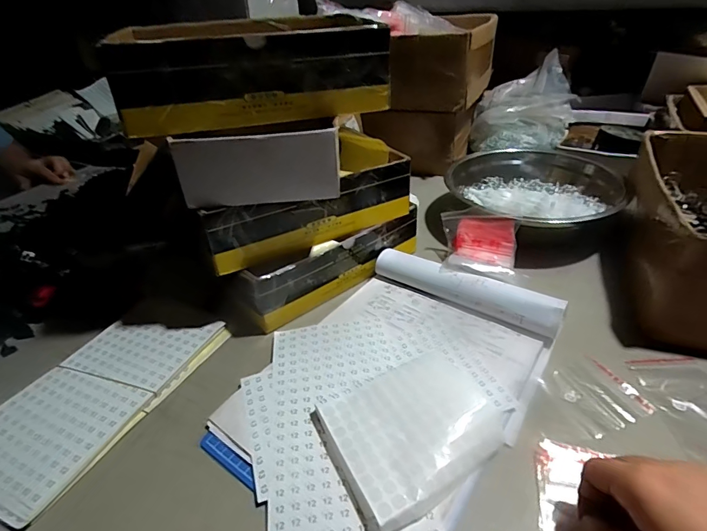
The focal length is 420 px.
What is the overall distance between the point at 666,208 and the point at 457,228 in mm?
222

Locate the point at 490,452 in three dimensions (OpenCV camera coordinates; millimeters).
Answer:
(109, 149, 330)

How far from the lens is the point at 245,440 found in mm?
354

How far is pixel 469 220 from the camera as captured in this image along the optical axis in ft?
1.79

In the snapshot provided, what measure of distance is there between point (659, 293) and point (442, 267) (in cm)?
21.9

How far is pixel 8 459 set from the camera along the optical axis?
0.34 m

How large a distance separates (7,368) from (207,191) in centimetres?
30.4

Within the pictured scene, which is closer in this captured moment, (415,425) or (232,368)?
(415,425)

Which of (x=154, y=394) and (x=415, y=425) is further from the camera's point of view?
(x=154, y=394)

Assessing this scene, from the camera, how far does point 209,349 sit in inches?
17.77

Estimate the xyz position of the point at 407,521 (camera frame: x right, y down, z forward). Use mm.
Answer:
(38, 179, 290)

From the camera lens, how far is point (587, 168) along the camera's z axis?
23.76 inches

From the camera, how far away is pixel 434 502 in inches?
11.91

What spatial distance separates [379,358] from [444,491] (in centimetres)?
14.2

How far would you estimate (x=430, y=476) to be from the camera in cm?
30.7

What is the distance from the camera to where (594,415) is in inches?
14.43

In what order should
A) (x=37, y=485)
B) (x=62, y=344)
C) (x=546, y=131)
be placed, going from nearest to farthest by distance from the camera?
(x=37, y=485) < (x=62, y=344) < (x=546, y=131)

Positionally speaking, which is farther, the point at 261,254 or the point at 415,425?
the point at 261,254

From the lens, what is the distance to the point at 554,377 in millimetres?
398

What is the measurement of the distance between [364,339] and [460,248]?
0.19m

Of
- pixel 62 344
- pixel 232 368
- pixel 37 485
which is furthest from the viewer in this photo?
pixel 62 344

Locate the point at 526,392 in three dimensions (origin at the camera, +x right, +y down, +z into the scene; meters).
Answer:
(0.160, 0.117, 0.384)

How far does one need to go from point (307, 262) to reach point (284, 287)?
0.120 ft
